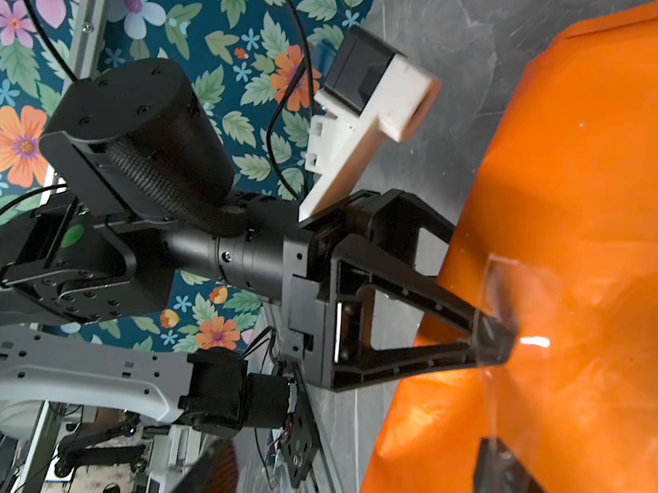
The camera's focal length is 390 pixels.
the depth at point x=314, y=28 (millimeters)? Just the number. 696
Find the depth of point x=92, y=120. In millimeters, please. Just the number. 174
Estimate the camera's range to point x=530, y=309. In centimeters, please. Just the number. 14.8
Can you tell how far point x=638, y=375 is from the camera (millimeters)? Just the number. 106
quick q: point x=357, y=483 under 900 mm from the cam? yep
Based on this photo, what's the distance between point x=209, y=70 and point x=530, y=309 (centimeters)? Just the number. 67.9
